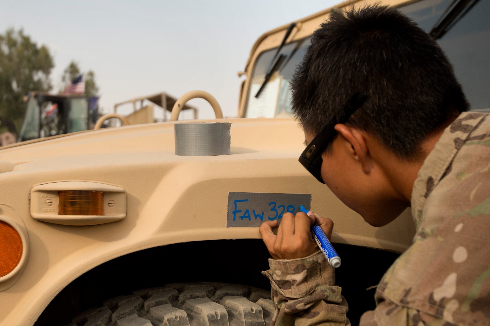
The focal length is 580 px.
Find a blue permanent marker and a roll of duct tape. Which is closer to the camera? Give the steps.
Blue permanent marker: at (323, 242), depth: about 81.1 cm
Roll of duct tape: at (202, 138), depth: about 94.3 cm
Compare the depths: 81.1 < 94.3
Closer: blue permanent marker
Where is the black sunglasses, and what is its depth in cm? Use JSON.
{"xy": [326, 137], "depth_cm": 79.6}
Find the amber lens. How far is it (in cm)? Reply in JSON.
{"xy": [80, 202], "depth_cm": 79.8}
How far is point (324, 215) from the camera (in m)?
0.899
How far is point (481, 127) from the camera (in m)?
0.685
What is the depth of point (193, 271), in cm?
103.4
